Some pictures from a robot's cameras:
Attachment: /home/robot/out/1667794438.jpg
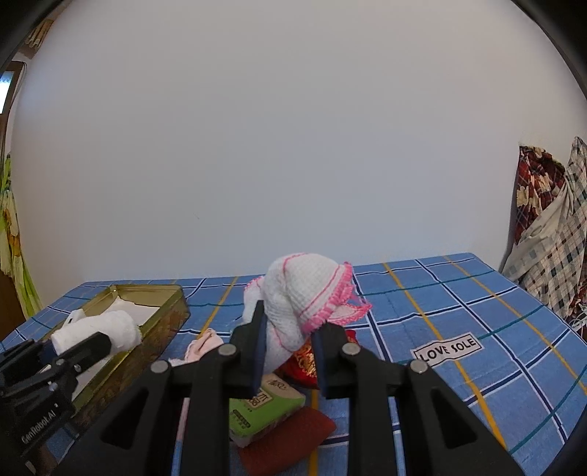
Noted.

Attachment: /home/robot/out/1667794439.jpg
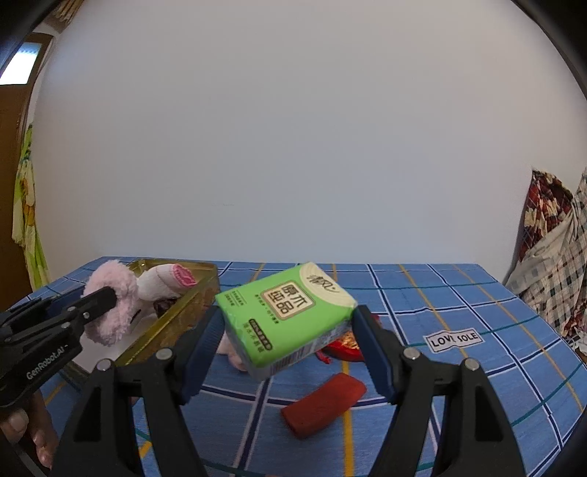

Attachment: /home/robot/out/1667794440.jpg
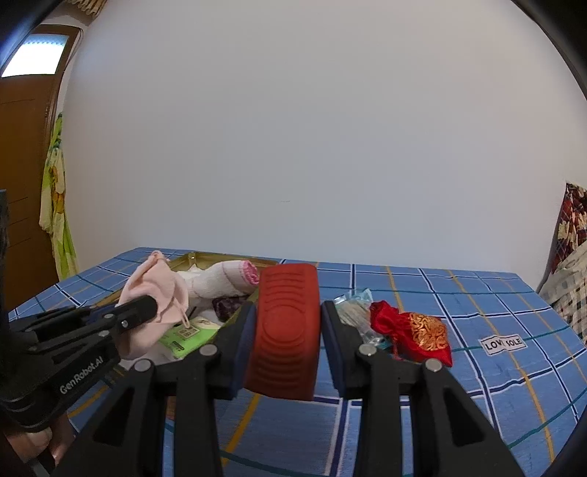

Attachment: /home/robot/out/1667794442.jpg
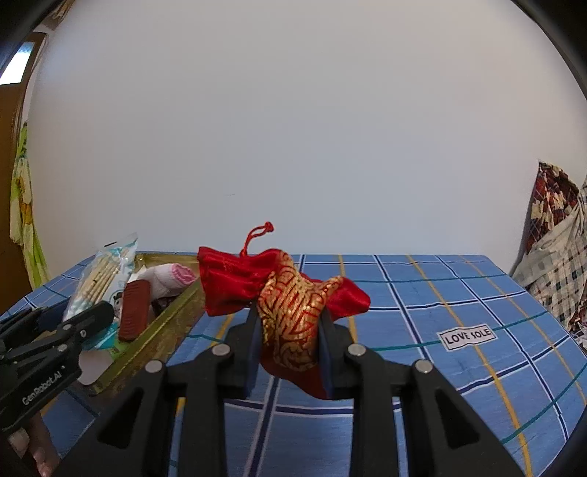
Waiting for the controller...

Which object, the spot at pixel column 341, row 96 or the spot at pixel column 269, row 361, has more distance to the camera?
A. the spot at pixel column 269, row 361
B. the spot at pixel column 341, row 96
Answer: B.
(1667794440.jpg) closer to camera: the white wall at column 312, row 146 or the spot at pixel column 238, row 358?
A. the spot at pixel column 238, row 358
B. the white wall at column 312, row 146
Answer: A.
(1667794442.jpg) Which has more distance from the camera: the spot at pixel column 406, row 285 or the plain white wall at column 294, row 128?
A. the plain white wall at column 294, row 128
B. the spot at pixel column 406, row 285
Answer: A.
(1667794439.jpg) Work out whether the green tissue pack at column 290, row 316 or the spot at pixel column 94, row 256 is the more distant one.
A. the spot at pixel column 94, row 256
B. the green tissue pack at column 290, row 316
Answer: A.
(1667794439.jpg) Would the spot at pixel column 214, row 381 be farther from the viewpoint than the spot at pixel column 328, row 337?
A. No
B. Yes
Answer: B.
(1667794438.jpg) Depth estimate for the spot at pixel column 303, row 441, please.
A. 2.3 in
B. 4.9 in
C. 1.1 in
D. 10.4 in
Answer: B.
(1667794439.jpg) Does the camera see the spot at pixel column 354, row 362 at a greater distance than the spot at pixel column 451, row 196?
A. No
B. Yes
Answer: A.
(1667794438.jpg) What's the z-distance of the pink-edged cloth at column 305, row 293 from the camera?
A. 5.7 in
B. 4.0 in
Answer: B.
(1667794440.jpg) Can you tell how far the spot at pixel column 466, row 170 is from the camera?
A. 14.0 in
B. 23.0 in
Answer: A.
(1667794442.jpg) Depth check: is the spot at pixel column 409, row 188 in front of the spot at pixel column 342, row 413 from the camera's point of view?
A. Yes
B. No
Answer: B.
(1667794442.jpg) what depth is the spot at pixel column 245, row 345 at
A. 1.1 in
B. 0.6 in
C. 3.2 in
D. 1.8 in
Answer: C.
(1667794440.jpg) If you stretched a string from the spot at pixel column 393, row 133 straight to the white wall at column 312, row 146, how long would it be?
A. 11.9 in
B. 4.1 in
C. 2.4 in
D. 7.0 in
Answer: D.
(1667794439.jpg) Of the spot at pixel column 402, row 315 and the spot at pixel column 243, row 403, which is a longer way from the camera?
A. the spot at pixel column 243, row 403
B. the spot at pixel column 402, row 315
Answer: B.
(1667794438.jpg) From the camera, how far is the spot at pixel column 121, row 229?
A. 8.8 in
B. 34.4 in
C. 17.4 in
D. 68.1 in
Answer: C.
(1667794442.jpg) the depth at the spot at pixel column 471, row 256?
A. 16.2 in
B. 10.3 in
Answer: A.
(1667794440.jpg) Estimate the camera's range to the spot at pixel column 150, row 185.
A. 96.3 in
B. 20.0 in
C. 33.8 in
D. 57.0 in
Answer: B.
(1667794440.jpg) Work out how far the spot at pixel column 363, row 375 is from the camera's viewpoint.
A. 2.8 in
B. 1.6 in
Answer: A.
